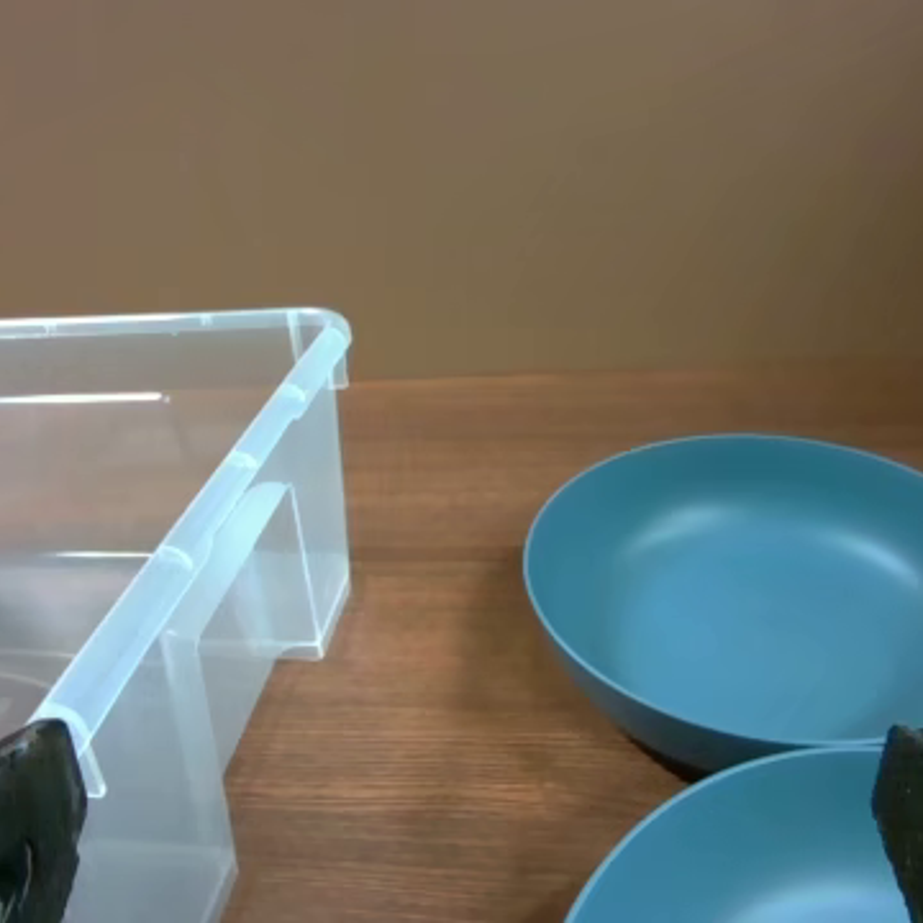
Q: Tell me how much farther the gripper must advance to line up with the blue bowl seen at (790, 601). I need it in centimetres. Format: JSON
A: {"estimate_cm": 24.9}
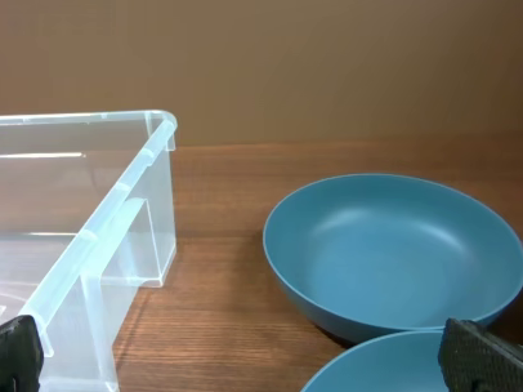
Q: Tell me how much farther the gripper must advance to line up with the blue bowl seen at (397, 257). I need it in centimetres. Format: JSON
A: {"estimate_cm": 25.1}
